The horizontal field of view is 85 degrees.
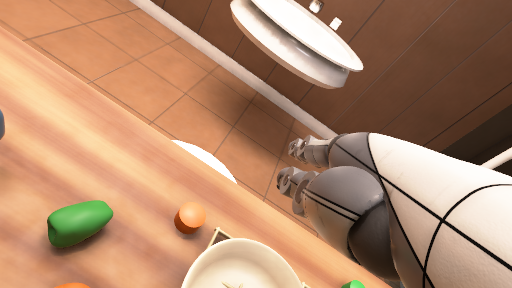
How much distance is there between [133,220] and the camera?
264 mm

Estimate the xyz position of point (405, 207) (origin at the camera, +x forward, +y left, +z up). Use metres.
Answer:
(0.070, -0.037, -0.016)

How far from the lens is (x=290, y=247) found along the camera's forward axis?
338mm

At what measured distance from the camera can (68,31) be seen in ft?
5.02

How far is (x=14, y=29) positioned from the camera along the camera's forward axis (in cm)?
135.3

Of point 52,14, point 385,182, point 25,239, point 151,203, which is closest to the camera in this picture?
point 385,182

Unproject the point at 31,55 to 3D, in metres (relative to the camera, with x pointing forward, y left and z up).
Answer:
(0.324, 0.259, 0.102)

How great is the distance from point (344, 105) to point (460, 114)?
0.73m

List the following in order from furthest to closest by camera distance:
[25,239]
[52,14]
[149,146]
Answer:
[52,14]
[149,146]
[25,239]

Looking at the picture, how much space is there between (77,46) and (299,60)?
1.19 metres

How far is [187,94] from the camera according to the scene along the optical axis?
1703 mm

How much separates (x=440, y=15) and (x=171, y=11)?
1.71 meters

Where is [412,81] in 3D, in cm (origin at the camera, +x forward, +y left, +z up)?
(180.4, -100.6, 40.2)

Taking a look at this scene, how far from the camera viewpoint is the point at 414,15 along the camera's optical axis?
1607mm

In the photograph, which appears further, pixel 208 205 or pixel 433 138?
pixel 433 138

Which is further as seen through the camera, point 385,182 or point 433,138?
point 433,138

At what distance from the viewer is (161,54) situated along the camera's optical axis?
5.992 feet

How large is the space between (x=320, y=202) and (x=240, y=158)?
4.896 ft

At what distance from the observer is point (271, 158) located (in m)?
1.72

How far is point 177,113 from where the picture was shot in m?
1.55

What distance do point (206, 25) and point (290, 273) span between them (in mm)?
2019

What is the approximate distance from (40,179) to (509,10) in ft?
6.85

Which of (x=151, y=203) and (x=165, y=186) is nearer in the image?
(x=151, y=203)
